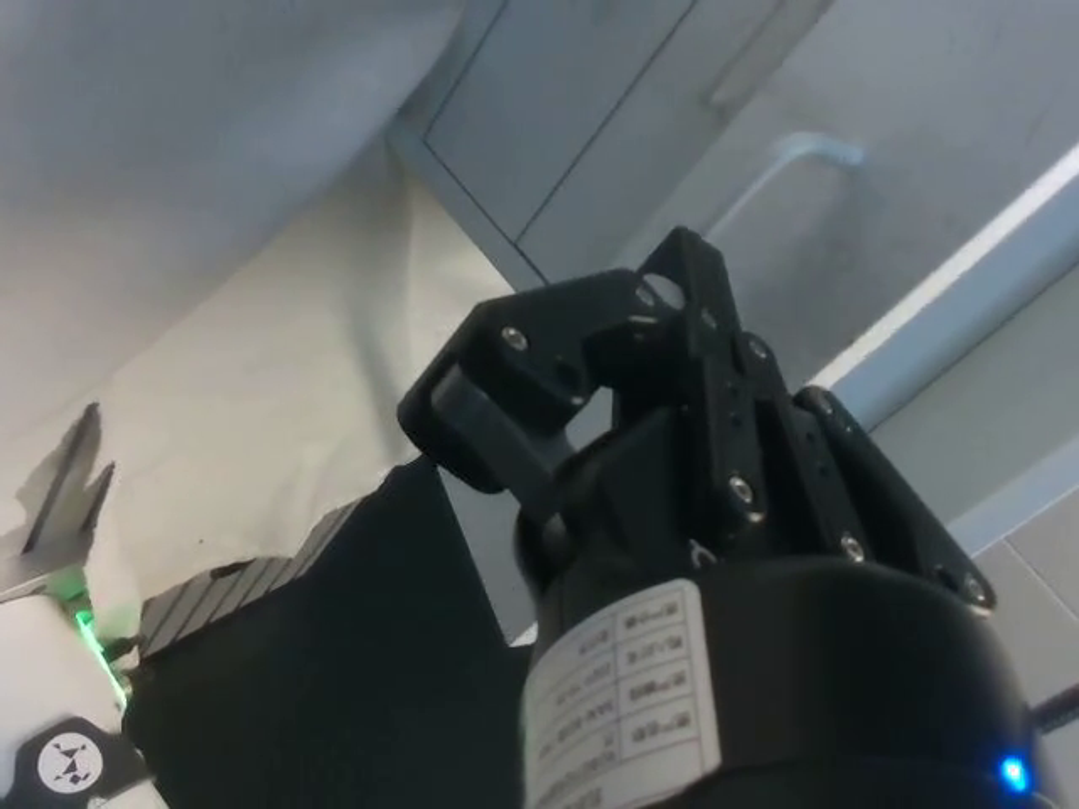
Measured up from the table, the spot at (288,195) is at 0.018 meters.
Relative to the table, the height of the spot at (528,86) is 0.047 meters.
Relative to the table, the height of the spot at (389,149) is 0.000 meters.
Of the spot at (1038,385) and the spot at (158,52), the spot at (1038,385) is higher.
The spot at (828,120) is 0.206 meters above the table.
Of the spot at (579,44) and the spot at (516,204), the spot at (516,204) is higher.
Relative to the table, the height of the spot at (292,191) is 0.018 meters.
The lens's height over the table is 0.273 meters.
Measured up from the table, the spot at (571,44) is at 0.053 meters.
